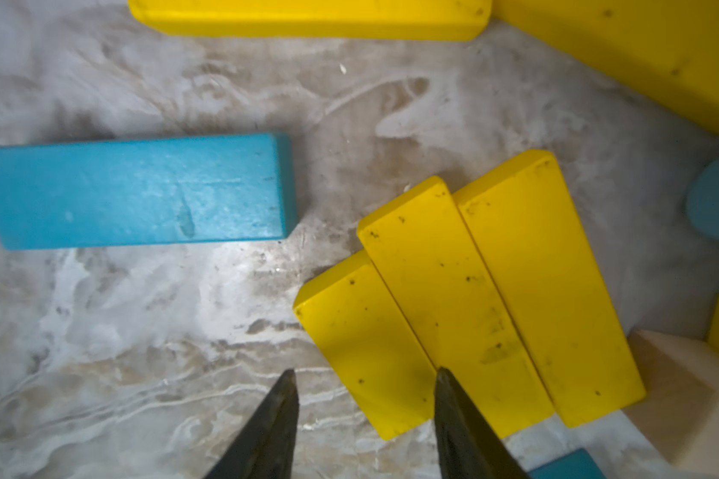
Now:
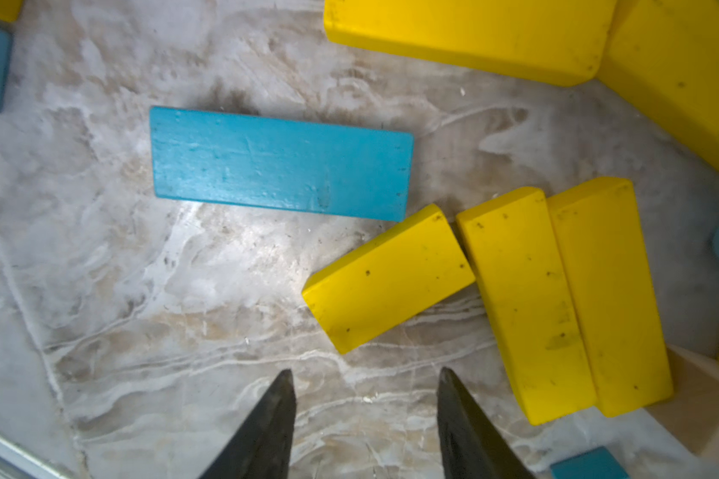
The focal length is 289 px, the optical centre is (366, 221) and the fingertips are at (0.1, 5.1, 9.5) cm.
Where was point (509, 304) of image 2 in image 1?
[428, 319]
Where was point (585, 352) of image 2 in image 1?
[531, 361]
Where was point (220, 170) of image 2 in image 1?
[63, 212]
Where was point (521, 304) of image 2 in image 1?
[442, 318]
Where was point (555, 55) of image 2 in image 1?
[430, 4]
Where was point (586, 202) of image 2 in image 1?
[499, 189]
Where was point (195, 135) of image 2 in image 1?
[27, 176]
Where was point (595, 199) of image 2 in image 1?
[509, 184]
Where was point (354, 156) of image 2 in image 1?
[211, 171]
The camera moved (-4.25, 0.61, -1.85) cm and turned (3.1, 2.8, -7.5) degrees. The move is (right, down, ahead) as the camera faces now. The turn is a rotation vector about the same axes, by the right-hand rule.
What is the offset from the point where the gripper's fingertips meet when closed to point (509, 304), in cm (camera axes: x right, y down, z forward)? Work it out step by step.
Same point in image 1: (428, 319)
Lens distortion: small
Corrected for the turn = (428, 319) rotated by (-3.1, -2.8, 7.5) degrees = (400, 342)
Shift in x = 400 − 509 = -109 px
Pixels from centre = 400 − 366 = 34 px
Depth = (focal length × move right − pixels from centre × move ahead) ÷ shift = (289 × (-4.25) − 34 × (-1.85)) ÷ (-109) = (-1228.25 − (-62.9)) ÷ (-109) = -1165.35 ÷ (-109) = 10.7 cm
Right of the camera ≈ 5.3 cm
Down from the camera ≈ 2.9 cm
Offset = (right, down, depth) − fingertips = (5.3, 2.9, 10.7) − (0.1, 5.1, 9.5) = (5.2, -2.2, 1.2) cm
If I closed now, would that point be between the fingertips? no
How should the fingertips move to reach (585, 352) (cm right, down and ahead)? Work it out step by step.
Same point in image 1: (531, 361)
Lens distortion: small
Corrected for the turn = (531, 361) rotated by (-3.1, -2.8, 7.5) degrees = (497, 397)
Shift in x = 497 − 585 = -88 px
Pixels from centre = 497 − 366 = 131 px
Depth = (focal length × move right − pixels from centre × move ahead) ÷ shift = (289 × (-4.25) − 131 × (-1.85)) ÷ (-88) = (-1228.25 − (-242.35)) ÷ (-88) = -985.9 ÷ (-88) = 11.2 cm
Right of the camera ≈ 8.5 cm
Down from the camera ≈ 4.8 cm
Offset = (right, down, depth) − fingertips = (8.5, 4.8, 11.2) − (0.1, 5.1, 9.5) = (8.4, -0.3, 1.7) cm
If I closed now, would that point be between the fingertips? no
